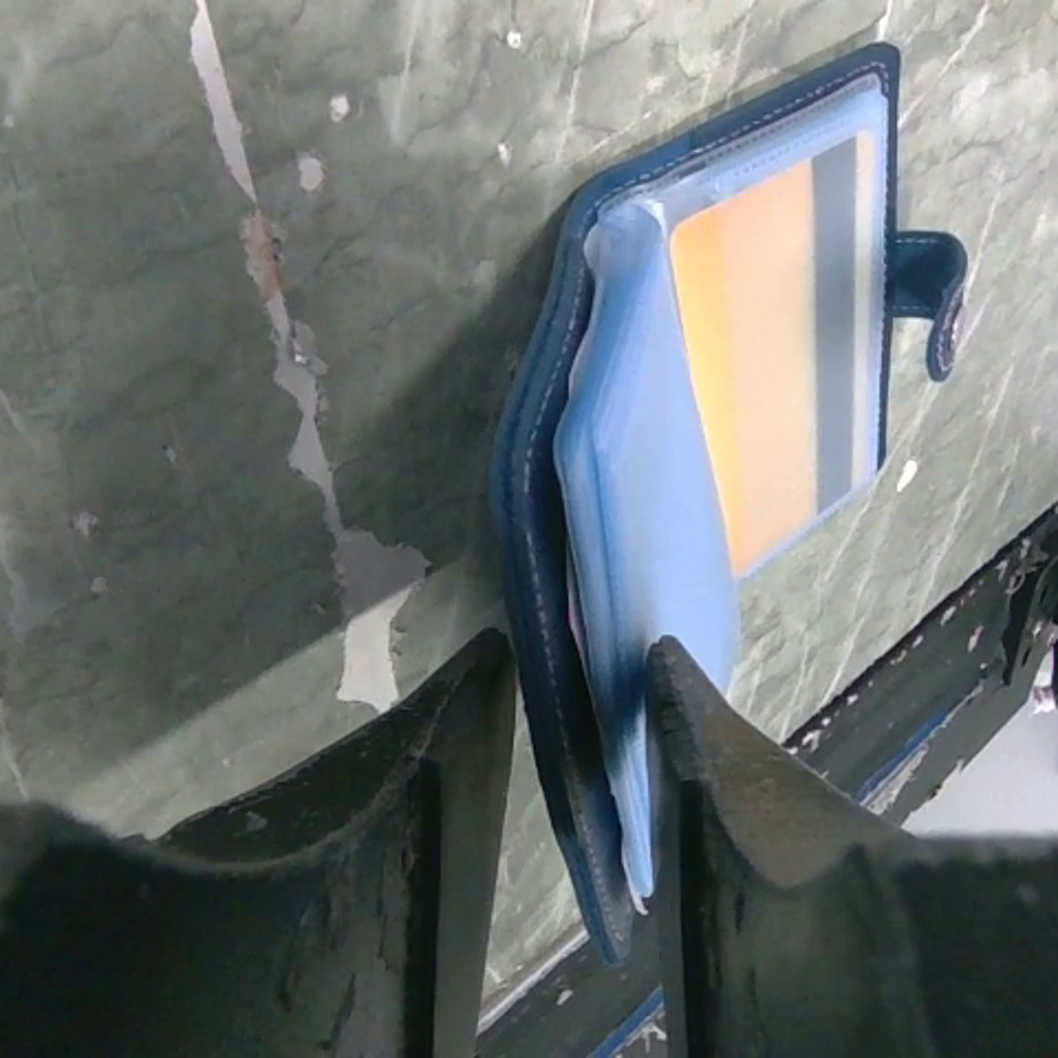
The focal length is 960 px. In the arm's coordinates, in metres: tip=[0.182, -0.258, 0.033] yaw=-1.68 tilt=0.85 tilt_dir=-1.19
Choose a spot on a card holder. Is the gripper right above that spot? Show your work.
Card holder: at (693, 419)
Going straight down, the gripper lands at: (463, 573)
Error right in the picture: about 0.038 m
Error up in the picture: about 0.024 m
Picture right, in the arm's axes = (cos(yaw), sin(yaw)) = (cos(-1.68), sin(-1.68)) = (-0.109, -0.994)
Picture up, in the arm's axes = (-sin(yaw), cos(yaw)) = (0.994, -0.109)
Move = error right * picture right + error up * picture up = 0.038 * (-0.109, -0.994) + 0.024 * (0.994, -0.109) = (0.020, -0.040) m
New position = tip + move = (0.182, -0.258) + (0.020, -0.040) = (0.202, -0.298) m
Distance to move = sqrt(0.020^2 + (-0.040)^2) = 0.045 m
Lined up (within 0.02 m)? 0.045 >= 0.02, so no
